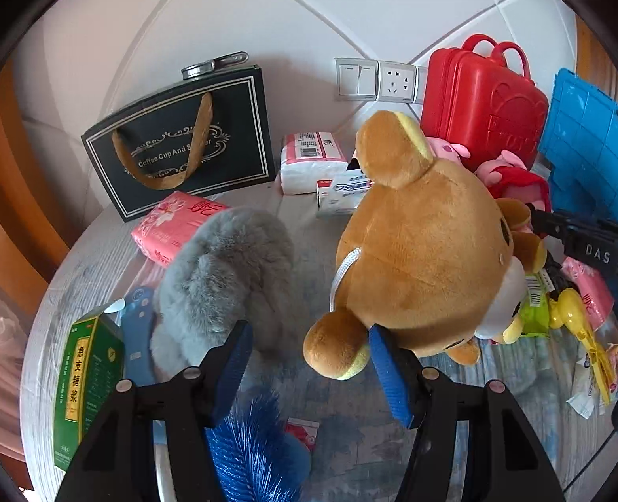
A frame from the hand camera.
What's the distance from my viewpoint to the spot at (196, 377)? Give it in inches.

Estimated at 2.7 inches.

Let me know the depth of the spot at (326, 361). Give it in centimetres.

That's 10.7 centimetres.

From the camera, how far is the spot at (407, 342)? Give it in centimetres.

Roughly 10.1 centimetres.

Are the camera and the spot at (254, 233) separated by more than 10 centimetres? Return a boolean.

true

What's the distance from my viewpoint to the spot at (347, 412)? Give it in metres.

About 0.152 metres from the camera.

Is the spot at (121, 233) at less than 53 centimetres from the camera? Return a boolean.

true

